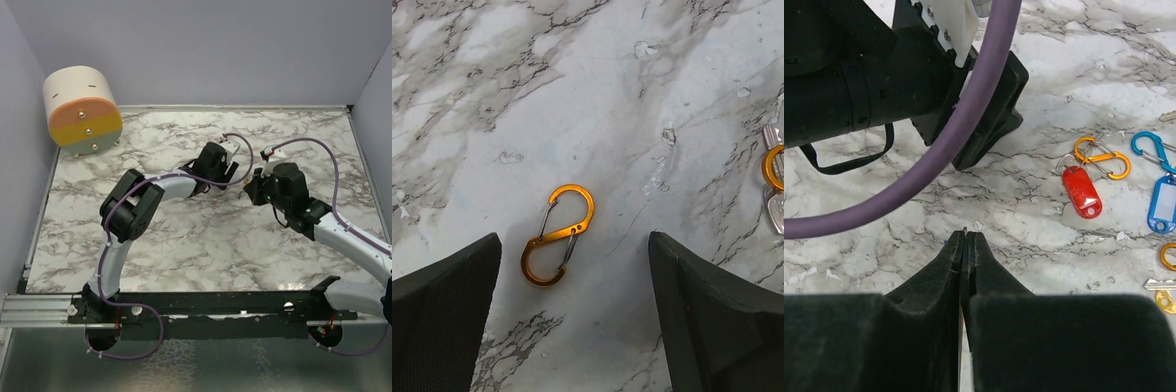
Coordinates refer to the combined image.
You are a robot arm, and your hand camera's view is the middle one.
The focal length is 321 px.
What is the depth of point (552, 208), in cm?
15.7
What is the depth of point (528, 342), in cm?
15.5
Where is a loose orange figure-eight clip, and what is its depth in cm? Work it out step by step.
Position in the image: (558, 235)
Edges: (533, 283), (581, 186)
Size in pixels = sqrt((581 - 533)**2 + (283 - 186)**2) = 108 px
Real size ~ 5.2 cm
Depth = focal length * real size / size in pixels = 321 * 5.2 / 108 = 15.5 cm
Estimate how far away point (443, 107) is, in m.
0.16
